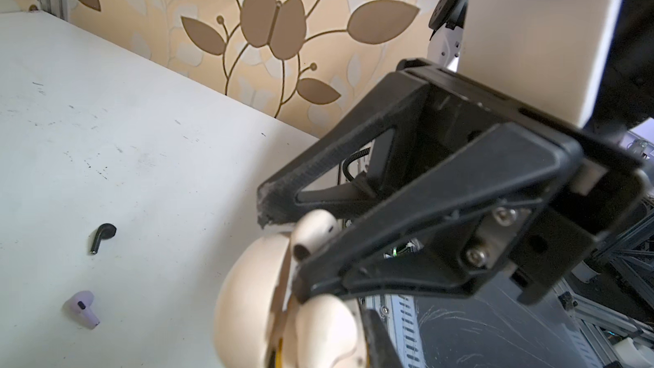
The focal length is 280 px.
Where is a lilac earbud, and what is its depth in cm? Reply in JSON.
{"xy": [82, 300], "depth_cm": 24.1}
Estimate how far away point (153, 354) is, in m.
0.241
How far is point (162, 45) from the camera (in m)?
0.672
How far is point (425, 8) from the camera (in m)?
0.582
